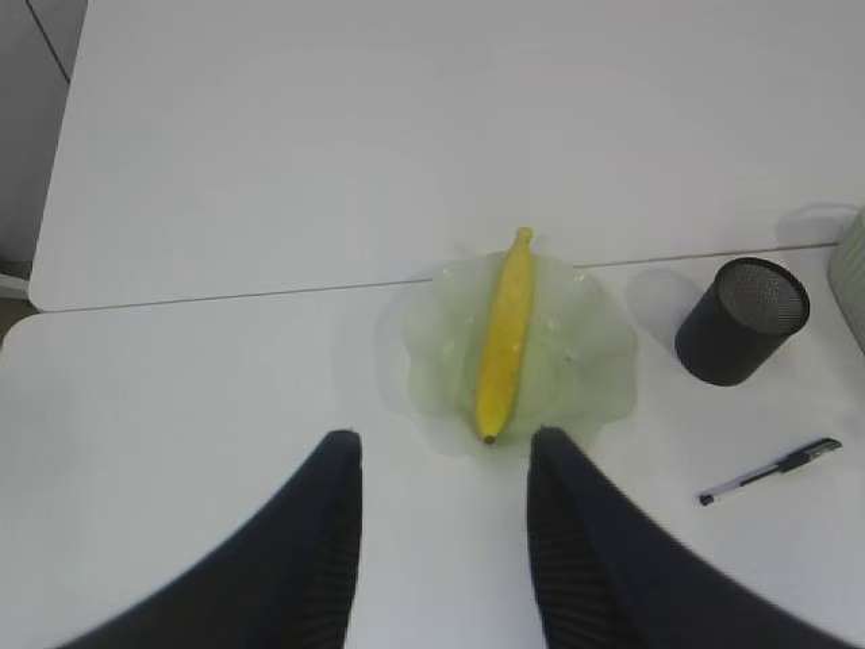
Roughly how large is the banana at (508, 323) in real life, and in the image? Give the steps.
True span: about 19.8 cm
Opposite edges: (487, 443), (526, 227)
Apparent span = sqrt((526 - 487)^2 + (443 - 227)^2) = 219 px
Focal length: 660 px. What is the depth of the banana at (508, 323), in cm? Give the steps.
Distance from the camera = focal length * true span / apparent span = 660 * 19.8 / 219 = 59.7 cm
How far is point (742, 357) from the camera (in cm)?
60.0
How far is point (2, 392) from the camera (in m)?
0.609
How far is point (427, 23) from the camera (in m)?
0.929
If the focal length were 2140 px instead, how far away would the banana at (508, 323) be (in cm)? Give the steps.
Distance from the camera = focal length * true span / apparent span = 2140 * 19.8 / 219 = 193.5 cm
